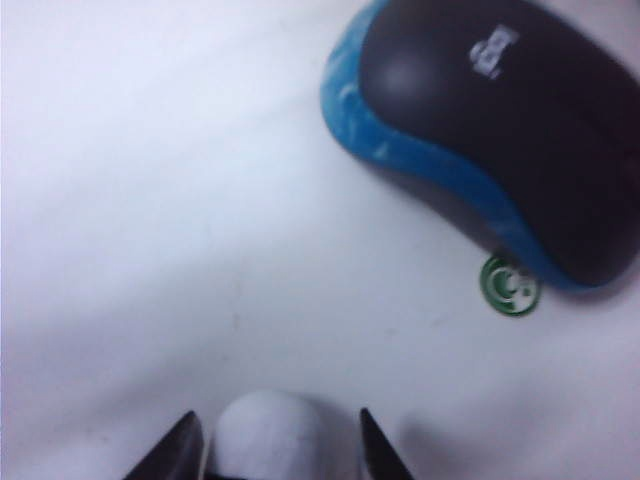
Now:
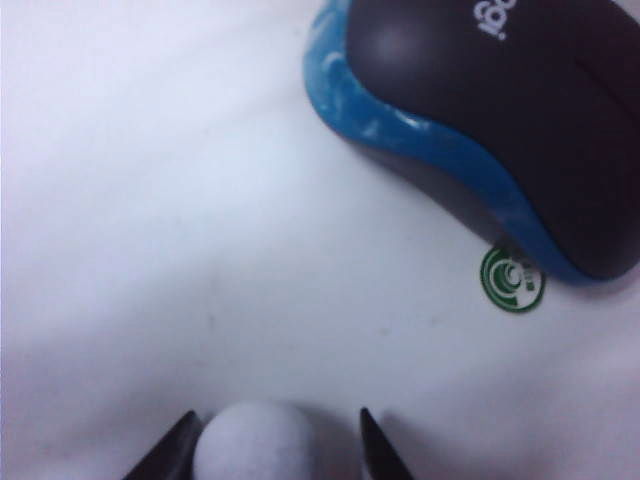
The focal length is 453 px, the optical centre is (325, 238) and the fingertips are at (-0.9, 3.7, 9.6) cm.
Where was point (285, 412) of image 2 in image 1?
[295, 402]
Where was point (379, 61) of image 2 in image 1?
[389, 93]
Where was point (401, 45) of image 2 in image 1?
[408, 80]
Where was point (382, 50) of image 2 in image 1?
[391, 84]
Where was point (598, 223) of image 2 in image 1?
[586, 236]
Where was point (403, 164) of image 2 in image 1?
[409, 181]
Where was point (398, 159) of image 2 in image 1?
[405, 176]
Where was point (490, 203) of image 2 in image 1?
[487, 217]
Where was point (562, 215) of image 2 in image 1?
[553, 228]
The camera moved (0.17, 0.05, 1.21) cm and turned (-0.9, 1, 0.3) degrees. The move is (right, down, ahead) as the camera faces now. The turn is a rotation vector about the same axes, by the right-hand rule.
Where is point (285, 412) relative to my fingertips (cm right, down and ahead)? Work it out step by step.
Match in image 1: (295, 402)
Lens distortion: small
With the camera's turn undone = (295, 402) rotated by (0.9, -1, -0.3) degrees = (288, 394)
Shift in y = 394 - 412 = -18 px
Pixels from centre = 394 - 238 = 156 px
Depth = (focal length · move down - pixels from centre · move ahead) / shift = (453 · 0.05 - 156 · 1.21) / (-18) = (22.65 - 188.76) / (-18) = -166.11 / (-18) = 9.2 cm
Right of the camera = (x - centre x) · depth / focal length = (285 - 325) · 9.2 / 453 = -0.8 cm
Down from the camera = (y - centre y) · depth / focal length = (412 - 238) · 9.2 / 453 = 3.5 cm
From the fingertips = (right, down, depth) - fingertips = (-0.8, 3.5, 9.2) - (-0.9, 3.7, 9.6) = (0.1, -0.2, -0.4) cm
Is that point where the fingertips would close? yes
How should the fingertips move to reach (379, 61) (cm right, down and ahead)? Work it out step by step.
Match in image 1: (389, 93)
Lens distortion: small
With the camera's turn undone = (389, 93) rotated by (0.9, -1, -0.3) degrees = (380, 85)
Shift in y = 85 - 61 = 24 px
Pixels from centre = 85 - 238 = -153 px
Depth = (focal length · move down - pixels from centre · move ahead) / shift = (453 · 0.05 - (-153) · 1.21) / 24 = (22.65 - (-185.13)) / 24 = 207.78 / 24 = 8.7 cm
Right of the camera = (x - centre x) · depth / focal length = (379 - 325) · 8.7 / 453 = 1.0 cm
Down from the camera = (y - centre y) · depth / focal length = (61 - 238) · 8.7 / 453 = -3.4 cm
From the fingertips = (right, down, depth) - fingertips = (1.0, -3.4, 8.7) - (-0.9, 3.7, 9.6) = (1.9, -7.1, -0.9) cm
Is that point where the fingertips would close? no
